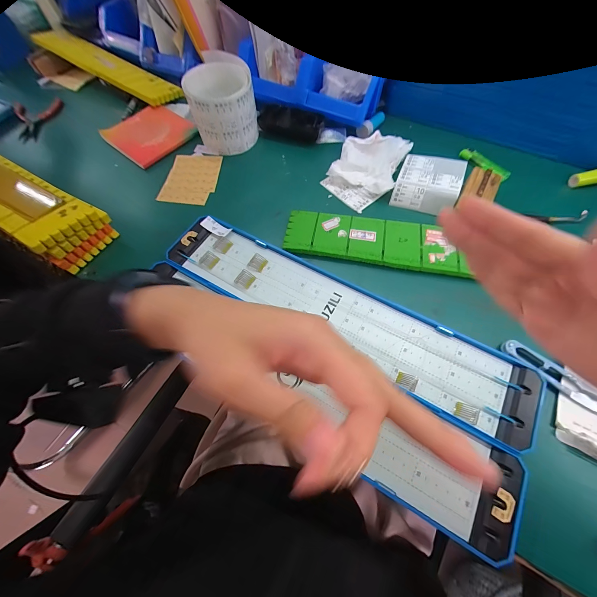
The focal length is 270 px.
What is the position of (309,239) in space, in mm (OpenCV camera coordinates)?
(15, -80, 366)

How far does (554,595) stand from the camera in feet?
0.99

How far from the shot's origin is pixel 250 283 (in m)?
0.34

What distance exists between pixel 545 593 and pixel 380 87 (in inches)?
27.25

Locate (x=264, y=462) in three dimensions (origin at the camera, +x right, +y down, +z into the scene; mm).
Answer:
(-50, 242, 405)

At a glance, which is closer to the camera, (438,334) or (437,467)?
(437,467)

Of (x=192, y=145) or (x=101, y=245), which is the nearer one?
(x=101, y=245)

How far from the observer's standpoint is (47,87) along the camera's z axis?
0.58 meters

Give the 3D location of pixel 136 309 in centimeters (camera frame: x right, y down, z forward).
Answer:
(-9.3, 0.6, 15.7)

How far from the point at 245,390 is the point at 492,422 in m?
0.27

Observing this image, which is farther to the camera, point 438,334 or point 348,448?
point 438,334

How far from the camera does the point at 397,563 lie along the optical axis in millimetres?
322

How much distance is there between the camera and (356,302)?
1.080 ft

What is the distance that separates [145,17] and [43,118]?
0.27 m

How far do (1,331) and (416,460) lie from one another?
1.127ft

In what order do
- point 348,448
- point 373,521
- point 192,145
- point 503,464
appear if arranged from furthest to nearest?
point 192,145 → point 373,521 → point 503,464 → point 348,448

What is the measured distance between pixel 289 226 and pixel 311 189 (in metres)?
0.09

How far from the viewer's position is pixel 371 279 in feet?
1.14

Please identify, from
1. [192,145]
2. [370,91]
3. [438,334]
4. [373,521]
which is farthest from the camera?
[192,145]

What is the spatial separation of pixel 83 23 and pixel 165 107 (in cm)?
34.3

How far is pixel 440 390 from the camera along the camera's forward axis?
28.1 cm

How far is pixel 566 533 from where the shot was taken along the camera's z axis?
239 millimetres

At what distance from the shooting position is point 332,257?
1.174 feet
